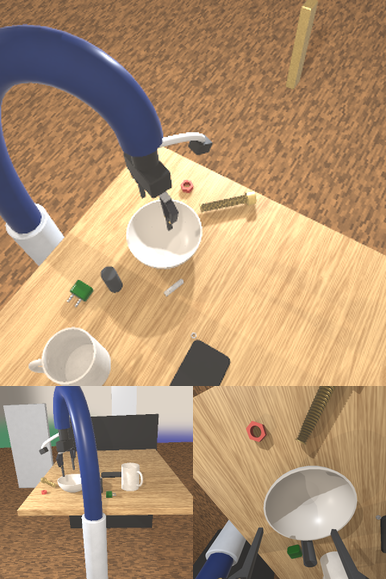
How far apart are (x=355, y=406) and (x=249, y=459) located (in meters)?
0.19

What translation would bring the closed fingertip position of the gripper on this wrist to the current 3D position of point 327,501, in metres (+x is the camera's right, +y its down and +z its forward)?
(0.072, -0.021, 0.085)

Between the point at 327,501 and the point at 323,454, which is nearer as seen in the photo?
the point at 323,454

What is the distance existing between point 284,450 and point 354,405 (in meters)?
0.12

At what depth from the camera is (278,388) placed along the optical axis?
144 mm

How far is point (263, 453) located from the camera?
183mm

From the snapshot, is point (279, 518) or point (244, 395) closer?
point (244, 395)

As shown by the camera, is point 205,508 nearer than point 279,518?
No

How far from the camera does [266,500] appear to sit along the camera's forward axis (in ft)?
0.53

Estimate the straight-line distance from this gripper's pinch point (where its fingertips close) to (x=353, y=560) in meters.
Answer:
0.35

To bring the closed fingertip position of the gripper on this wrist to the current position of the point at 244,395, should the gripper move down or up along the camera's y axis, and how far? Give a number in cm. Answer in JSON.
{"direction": "up", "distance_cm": 18.7}

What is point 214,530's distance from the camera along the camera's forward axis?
4.447ft

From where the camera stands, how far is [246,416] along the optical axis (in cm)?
15.8

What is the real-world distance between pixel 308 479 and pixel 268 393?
0.15 meters

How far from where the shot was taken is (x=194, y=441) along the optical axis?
0.17 m

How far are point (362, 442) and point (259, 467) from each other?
0.618ft

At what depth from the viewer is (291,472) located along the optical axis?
0.458 feet

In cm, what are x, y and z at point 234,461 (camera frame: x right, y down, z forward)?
(-10.2, -4.0, 18.8)

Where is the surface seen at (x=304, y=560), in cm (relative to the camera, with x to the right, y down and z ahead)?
(3.2, 16.6, 21.9)

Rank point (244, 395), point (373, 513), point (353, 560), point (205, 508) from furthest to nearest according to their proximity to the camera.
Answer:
point (205, 508) > point (353, 560) > point (373, 513) > point (244, 395)

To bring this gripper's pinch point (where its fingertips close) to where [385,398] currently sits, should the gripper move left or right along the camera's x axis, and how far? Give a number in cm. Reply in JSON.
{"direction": "right", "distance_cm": 13.0}

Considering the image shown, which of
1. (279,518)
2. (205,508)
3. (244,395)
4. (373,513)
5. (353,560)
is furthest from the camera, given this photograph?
(205,508)

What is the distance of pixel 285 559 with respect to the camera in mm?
334

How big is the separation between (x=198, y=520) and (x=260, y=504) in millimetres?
1549

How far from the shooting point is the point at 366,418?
0.16 m

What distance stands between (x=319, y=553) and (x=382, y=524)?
0.19 metres

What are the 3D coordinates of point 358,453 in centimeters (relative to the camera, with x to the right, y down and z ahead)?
(12.4, -5.2, 18.5)
